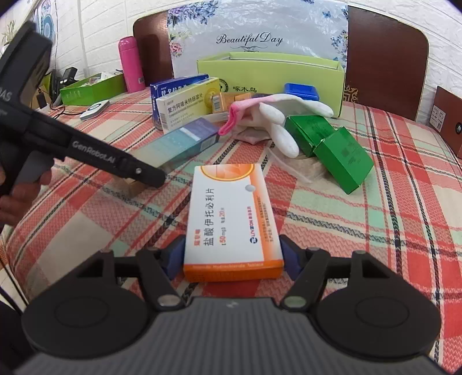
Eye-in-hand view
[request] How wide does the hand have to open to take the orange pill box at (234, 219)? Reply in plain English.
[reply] roughly 5.9 centimeters
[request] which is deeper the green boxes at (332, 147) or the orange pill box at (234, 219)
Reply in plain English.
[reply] The green boxes is deeper.
